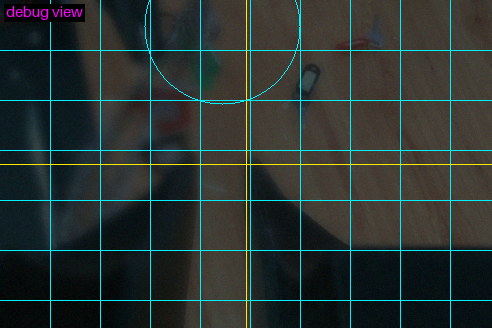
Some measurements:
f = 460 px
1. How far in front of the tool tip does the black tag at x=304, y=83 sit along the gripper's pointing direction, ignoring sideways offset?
31.6 centimetres.
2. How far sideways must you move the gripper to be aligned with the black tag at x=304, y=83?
8.8 centimetres right.
